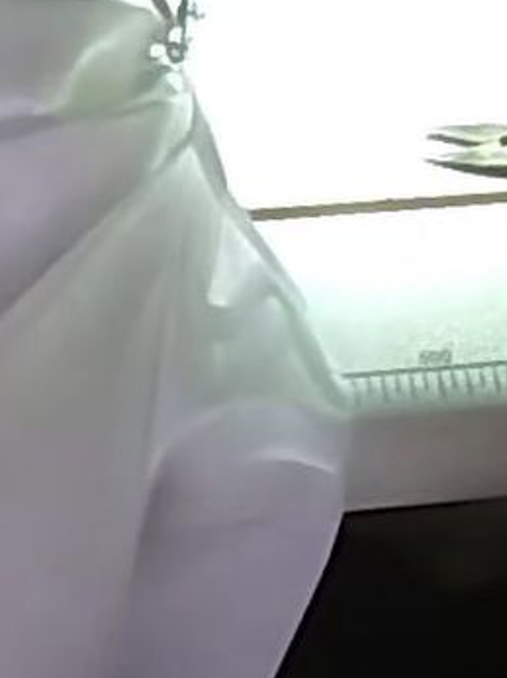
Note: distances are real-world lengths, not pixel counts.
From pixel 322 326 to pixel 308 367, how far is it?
3.0 cm

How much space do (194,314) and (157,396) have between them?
0.035 metres

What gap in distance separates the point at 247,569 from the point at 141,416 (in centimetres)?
8.1

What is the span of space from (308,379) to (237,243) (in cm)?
5.5

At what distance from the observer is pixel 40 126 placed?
471 mm

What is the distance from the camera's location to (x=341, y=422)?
462mm

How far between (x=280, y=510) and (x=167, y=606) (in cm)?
5.7

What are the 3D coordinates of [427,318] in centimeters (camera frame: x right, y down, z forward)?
(6.4, -0.7, 49.1)

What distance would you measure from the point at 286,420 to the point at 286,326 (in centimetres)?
3.5

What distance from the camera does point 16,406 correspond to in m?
0.398

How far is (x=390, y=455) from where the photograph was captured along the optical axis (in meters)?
0.477

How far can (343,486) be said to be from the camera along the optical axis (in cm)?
47.0

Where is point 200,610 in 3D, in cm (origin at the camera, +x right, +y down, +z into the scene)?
(-1.9, 10.0, 48.0)

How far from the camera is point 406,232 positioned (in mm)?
514

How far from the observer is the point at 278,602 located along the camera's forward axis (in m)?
0.478

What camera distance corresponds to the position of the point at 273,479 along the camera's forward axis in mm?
467

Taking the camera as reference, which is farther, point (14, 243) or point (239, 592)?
point (239, 592)

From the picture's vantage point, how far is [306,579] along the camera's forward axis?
475 millimetres

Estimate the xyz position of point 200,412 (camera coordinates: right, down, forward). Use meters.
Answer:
(-0.017, 0.024, 0.434)

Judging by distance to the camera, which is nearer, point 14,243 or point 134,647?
point 14,243

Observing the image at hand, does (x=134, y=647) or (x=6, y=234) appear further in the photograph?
(x=134, y=647)
